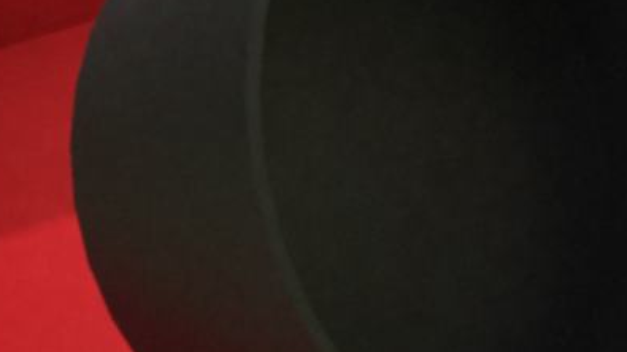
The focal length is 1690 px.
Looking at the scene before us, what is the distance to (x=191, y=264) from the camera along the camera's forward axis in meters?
0.36

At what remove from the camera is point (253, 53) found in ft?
1.07

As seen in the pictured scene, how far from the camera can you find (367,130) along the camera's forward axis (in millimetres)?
444

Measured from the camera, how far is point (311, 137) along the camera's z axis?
43.6 cm

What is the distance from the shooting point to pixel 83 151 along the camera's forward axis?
15.74 inches

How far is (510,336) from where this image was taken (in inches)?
18.16
